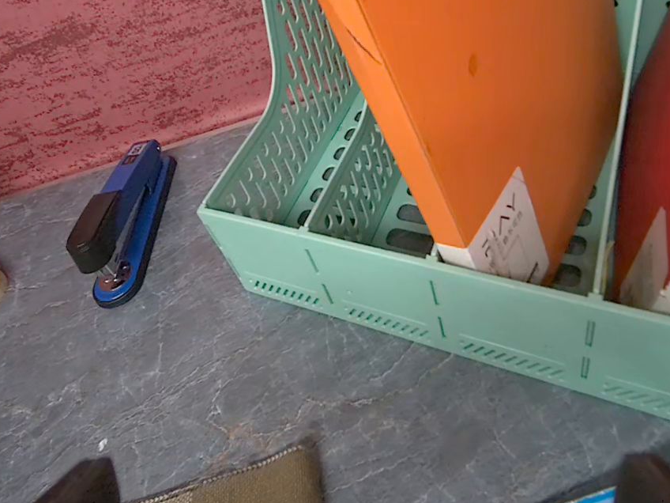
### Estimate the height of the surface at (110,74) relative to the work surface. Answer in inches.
It's 3.0 inches up.

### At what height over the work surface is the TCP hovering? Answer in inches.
The tips are 8.7 inches up.

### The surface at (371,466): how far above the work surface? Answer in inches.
It's 0.0 inches up.

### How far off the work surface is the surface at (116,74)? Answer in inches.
It's 2.9 inches up.

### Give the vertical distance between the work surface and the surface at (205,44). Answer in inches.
It's 2.9 inches up.

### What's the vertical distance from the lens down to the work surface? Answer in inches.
It's 12.6 inches up.

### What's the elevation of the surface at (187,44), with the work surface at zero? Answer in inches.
It's 3.1 inches up.

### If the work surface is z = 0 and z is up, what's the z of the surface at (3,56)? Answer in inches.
Its height is 4.8 inches.

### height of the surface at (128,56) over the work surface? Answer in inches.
It's 3.4 inches up.

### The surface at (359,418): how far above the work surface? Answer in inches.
It's 0.0 inches up.

